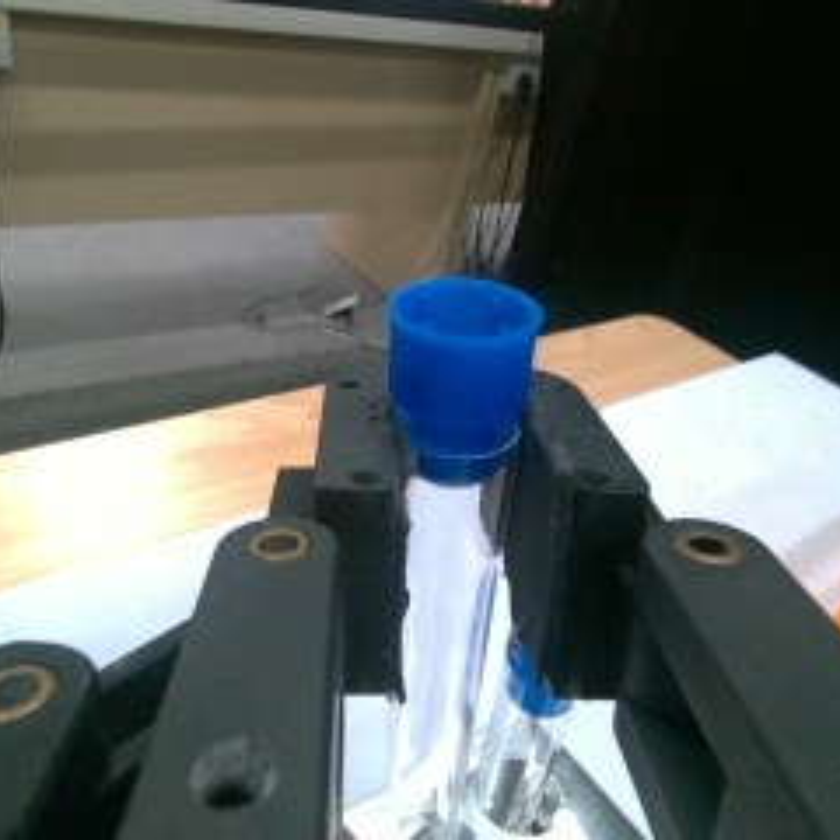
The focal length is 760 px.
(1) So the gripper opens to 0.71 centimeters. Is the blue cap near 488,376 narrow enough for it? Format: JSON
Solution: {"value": false}
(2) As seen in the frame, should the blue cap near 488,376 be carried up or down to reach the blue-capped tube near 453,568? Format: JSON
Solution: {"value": "down"}
